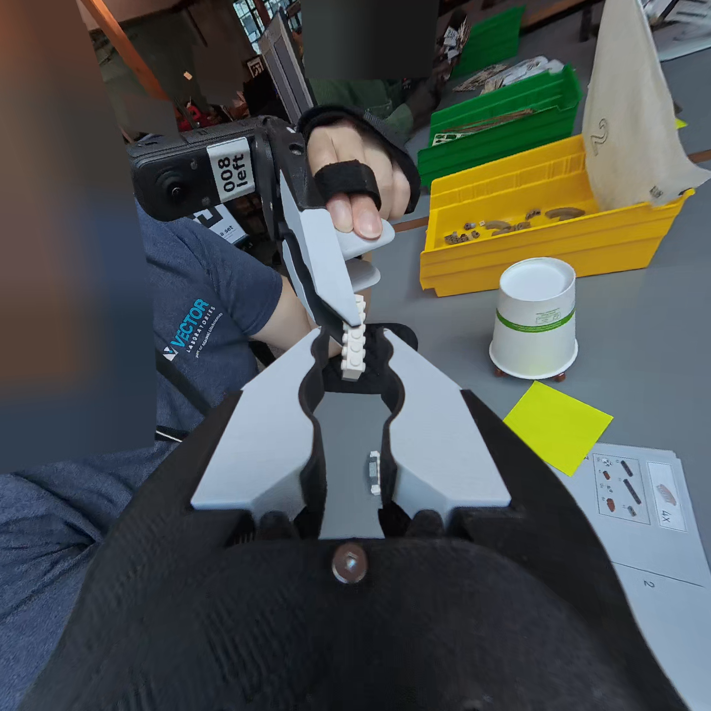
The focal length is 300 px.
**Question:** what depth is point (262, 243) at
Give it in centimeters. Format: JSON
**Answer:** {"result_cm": 294}

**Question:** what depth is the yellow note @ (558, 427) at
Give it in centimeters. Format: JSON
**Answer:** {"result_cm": 31}

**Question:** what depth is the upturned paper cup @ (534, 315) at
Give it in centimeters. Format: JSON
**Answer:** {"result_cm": 28}

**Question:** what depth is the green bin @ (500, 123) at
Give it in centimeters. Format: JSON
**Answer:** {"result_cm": 57}

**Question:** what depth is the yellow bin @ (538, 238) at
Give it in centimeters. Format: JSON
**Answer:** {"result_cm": 37}

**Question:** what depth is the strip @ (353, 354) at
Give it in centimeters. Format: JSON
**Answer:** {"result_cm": 15}

